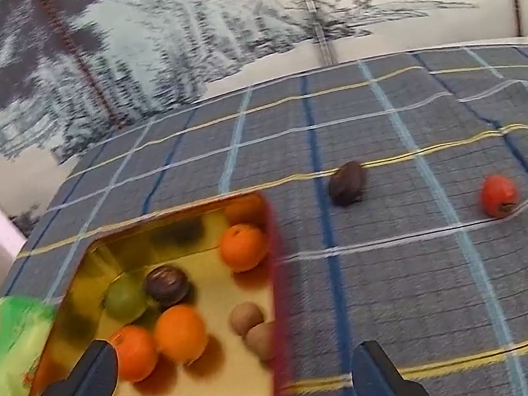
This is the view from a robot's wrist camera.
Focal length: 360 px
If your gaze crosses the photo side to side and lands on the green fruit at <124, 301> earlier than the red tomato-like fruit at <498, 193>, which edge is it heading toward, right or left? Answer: right
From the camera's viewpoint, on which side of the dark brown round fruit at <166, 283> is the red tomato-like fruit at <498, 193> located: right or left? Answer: right
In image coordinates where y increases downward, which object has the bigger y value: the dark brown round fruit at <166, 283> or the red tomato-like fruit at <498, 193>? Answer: the dark brown round fruit
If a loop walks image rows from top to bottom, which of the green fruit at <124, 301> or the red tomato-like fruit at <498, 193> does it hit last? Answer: the green fruit
